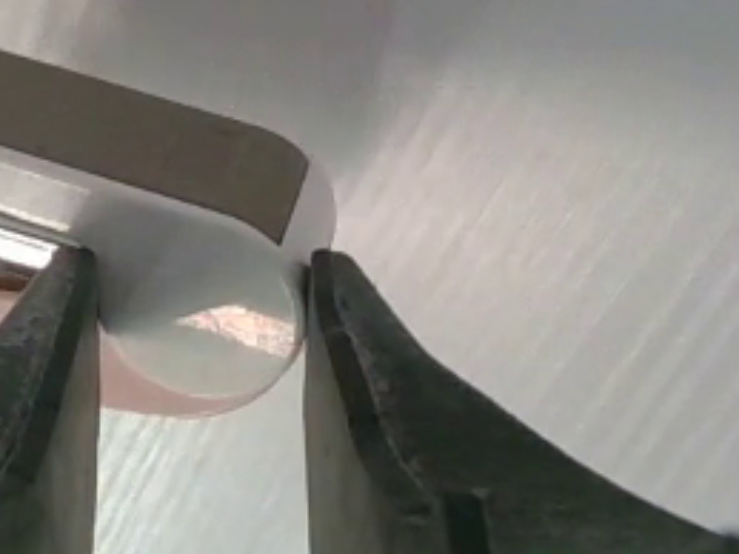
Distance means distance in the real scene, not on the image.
line length the point at [515, 538] to the point at [552, 107] = 10.6 cm.
distance from camera to the point at [515, 538] = 7.2 cm.
the point at [141, 207] camera range = 13.9 cm.
the point at [560, 406] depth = 19.7 cm.
